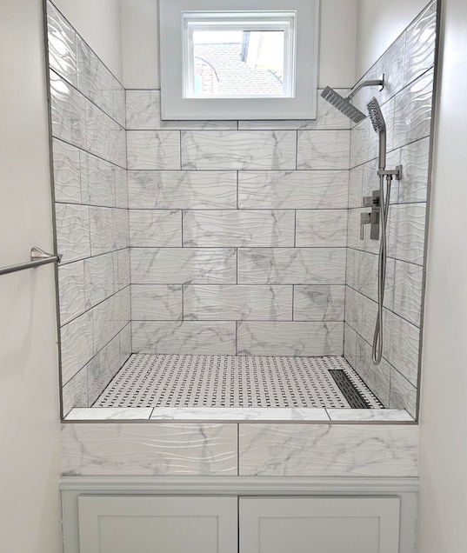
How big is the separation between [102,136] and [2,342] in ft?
3.72

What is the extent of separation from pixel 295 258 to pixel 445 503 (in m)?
1.40

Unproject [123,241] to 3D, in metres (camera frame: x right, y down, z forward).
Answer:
(-0.54, -0.17, 2.45)

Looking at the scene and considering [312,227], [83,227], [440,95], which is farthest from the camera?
[312,227]

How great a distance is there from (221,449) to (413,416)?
638 mm

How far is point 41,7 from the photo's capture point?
1416 mm

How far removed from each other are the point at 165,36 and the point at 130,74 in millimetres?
249

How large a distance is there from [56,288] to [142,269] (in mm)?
1038

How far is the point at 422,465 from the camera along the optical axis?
1.59 metres

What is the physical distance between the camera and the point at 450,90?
135 cm

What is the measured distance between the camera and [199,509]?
1.63 meters

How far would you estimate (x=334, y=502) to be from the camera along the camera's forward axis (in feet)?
5.34

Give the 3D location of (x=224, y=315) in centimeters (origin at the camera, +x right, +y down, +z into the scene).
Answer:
(-5, 20, 261)

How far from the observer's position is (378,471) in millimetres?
1622

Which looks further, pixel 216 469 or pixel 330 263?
pixel 330 263

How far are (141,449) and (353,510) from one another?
73 centimetres

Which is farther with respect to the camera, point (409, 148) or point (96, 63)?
point (96, 63)

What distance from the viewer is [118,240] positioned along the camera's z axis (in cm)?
234

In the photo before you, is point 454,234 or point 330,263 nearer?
point 454,234

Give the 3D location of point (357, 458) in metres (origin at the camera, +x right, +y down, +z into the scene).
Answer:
(0.41, 0.60, 1.62)

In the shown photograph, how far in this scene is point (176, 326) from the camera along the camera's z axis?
261 centimetres

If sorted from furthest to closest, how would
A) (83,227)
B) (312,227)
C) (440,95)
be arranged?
(312,227), (83,227), (440,95)

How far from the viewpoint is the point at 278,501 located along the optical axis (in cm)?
163
